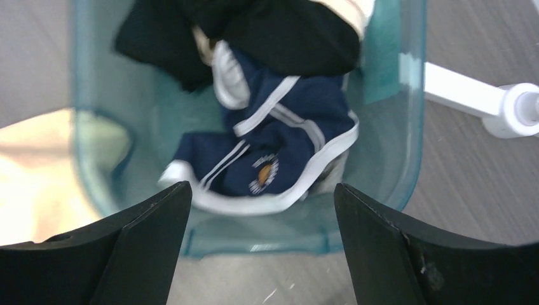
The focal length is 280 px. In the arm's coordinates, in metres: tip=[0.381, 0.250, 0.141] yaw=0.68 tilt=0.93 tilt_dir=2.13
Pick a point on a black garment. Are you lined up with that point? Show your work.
Black garment: pixel (290, 33)
Spot straight below the gripper: (245, 181)
Offset right in the picture ~ 0.029 m
Offset up in the picture ~ 0.114 m
Picture right, in the arm's axes = (cos(yaw), sin(yaw)) = (cos(0.68), sin(0.68)) = (0.778, 0.629)
Picture up, in the arm's axes = (-sin(yaw), cos(yaw)) = (-0.629, 0.778)
Move = offset right * picture right + offset up * picture up = 0.029 * (0.778, 0.629) + 0.114 * (-0.629, 0.778) = (-0.049, 0.107) m
New position = tip + move = (0.381, 0.250) + (-0.049, 0.107) = (0.332, 0.357) m
Length of the move = sqrt((-0.049)**2 + 0.107**2) = 0.118 m
Lined up (within 0.02 m)? 0.118 >= 0.02, so no
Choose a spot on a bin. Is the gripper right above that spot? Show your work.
Bin: pixel (124, 91)
Spot straight below the gripper: (245, 181)
Offset right in the picture ~ -0.113 m
Offset up in the picture ~ 0.084 m
Picture right, in the arm's axes = (cos(yaw), sin(yaw)) = (cos(0.68), sin(0.68)) = (0.778, 0.629)
Picture up, in the arm's axes = (-sin(yaw), cos(yaw)) = (-0.629, 0.778)
Move = offset right * picture right + offset up * picture up = -0.113 * (0.778, 0.629) + 0.084 * (-0.629, 0.778) = (-0.141, -0.006) m
New position = tip + move = (0.381, 0.250) + (-0.141, -0.006) = (0.240, 0.244) m
Length of the move = sqrt((-0.141)**2 + (-0.006)**2) = 0.141 m
Lined up (within 0.02 m)? 0.141 >= 0.02, so no
